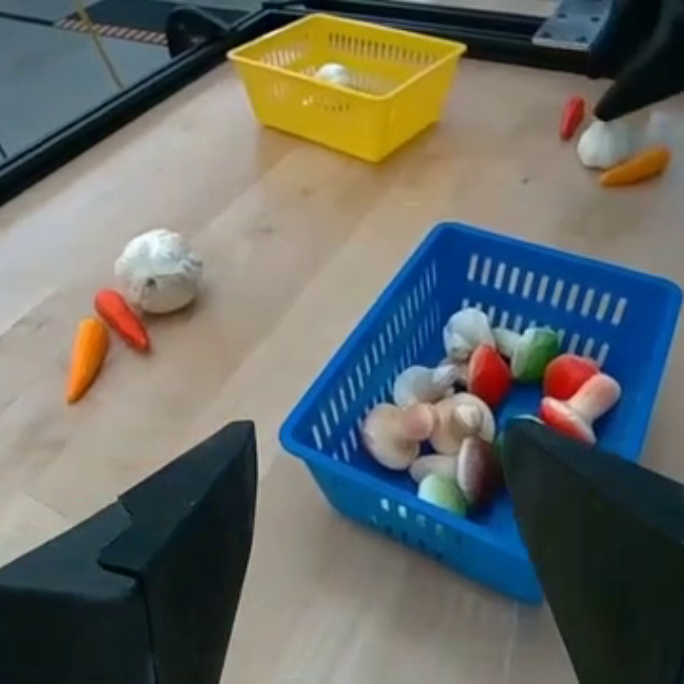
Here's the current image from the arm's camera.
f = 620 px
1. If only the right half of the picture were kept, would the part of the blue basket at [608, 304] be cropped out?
no
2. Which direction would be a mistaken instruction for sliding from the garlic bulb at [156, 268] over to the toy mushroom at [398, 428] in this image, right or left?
left
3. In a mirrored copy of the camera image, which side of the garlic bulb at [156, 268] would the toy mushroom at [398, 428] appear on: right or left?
left
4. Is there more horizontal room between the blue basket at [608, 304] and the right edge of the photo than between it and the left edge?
no
